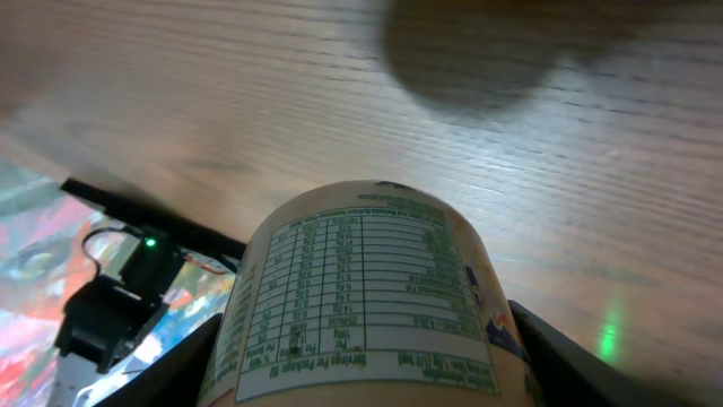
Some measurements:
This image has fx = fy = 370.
(1) Which sits in front relative to the camera, pixel (x=530, y=176) or pixel (x=119, y=135)?
Solution: Pixel (x=530, y=176) is closer.
(2) Which sits in front relative to the camera, pixel (x=647, y=52) or pixel (x=26, y=328)?
Solution: Pixel (x=647, y=52) is closer.
(3) Which sits in front relative to the camera, pixel (x=145, y=260) or pixel (x=296, y=318)?
Solution: Pixel (x=296, y=318) is closer.
(4) What's the camera depth reading for pixel (x=707, y=172)?
Solution: Looks like 0.09 m.
